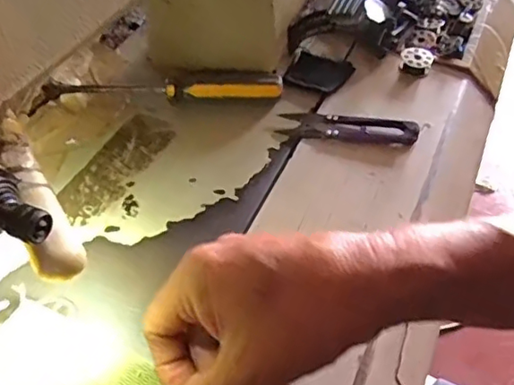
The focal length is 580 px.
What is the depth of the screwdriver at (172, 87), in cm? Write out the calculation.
Edges: (45, 86), (283, 86)
Actual span across the line of sight ≈ 17.4 cm
Span in the image = 283 − 45 = 238 px
Depth = focal length × actual span / span in the image = 580 × 17.4 / 238 = 42.4 cm
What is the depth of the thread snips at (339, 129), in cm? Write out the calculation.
Edges: (274, 131), (416, 141)
Actual span across the line of sight ≈ 10.2 cm
Span in the image = √((416 − 274)² + (141 − 131)²) = 142 px
Depth = focal length × actual span / span in the image = 580 × 10.2 / 142 = 41.7 cm
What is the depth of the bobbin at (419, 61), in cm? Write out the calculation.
Edges: (400, 61), (433, 61)
Actual span across the line of sight ≈ 2.7 cm
Span in the image = 433 − 400 = 33 px
Depth = focal length × actual span / span in the image = 580 × 2.7 / 33 = 47.5 cm
